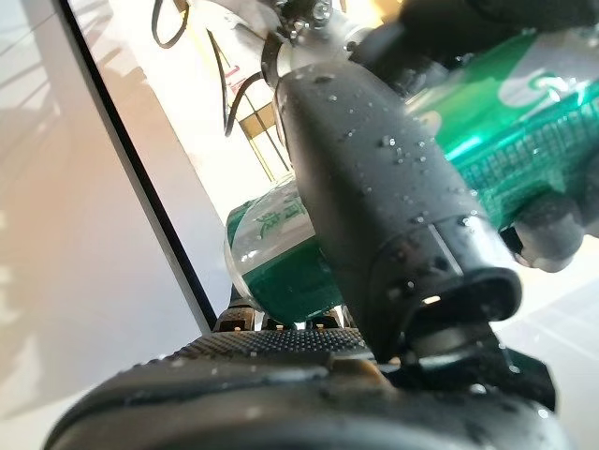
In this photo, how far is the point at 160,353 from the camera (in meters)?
0.288

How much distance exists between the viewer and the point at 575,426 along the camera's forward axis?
0.257 m

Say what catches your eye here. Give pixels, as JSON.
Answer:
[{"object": "can", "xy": [280, 258]}]

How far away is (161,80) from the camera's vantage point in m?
0.273

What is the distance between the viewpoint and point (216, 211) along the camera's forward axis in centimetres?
25.6
